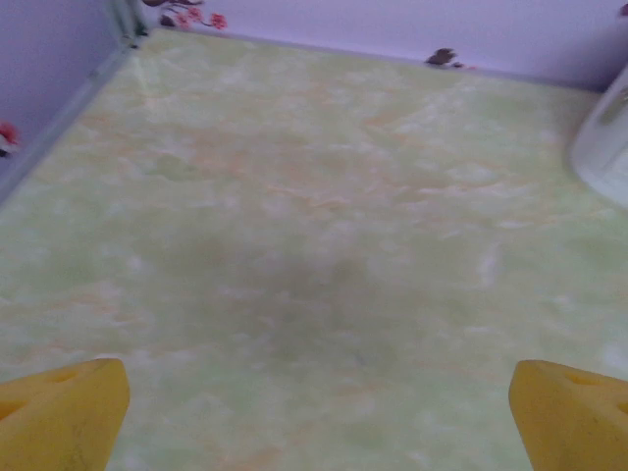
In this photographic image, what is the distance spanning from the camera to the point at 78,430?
7.7 cm

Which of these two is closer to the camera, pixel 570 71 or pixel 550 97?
pixel 550 97

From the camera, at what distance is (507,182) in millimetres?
342

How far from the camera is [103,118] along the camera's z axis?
0.377 meters

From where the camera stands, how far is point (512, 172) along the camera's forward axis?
1.146 feet

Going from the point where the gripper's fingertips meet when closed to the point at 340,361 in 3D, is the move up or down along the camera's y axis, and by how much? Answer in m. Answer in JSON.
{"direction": "down", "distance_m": 0.053}

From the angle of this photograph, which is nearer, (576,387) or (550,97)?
(576,387)

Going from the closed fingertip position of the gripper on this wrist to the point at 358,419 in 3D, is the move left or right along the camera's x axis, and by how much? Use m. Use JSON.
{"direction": "right", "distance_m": 0.026}

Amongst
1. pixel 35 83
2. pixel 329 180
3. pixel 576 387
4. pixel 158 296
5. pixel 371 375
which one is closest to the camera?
pixel 576 387

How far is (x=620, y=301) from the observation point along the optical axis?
0.279 m

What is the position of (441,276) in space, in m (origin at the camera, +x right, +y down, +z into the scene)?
(0.095, 0.031, 0.288)

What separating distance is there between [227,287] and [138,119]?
0.212 m

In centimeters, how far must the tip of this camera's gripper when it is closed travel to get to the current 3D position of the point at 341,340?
16.9

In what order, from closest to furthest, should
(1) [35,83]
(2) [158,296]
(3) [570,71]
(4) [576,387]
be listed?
(4) [576,387] < (2) [158,296] < (1) [35,83] < (3) [570,71]

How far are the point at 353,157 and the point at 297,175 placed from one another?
0.056 meters

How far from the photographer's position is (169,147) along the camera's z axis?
14.00 inches

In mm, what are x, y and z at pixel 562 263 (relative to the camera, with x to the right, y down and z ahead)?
(193, 22, 296)

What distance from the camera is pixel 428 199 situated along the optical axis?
0.329m

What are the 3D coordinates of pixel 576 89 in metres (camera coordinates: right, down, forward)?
(0.289, -0.160, 0.421)

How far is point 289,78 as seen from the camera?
42.0cm

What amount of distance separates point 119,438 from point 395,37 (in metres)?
0.473

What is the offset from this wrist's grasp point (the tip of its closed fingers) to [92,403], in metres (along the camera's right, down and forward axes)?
(-0.048, 0.006, -0.014)

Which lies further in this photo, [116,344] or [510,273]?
[510,273]

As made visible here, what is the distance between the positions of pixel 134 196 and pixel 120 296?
92 millimetres

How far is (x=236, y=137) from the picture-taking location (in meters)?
0.365

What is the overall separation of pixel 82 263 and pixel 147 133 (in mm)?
142

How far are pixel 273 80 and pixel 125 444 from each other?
0.354m
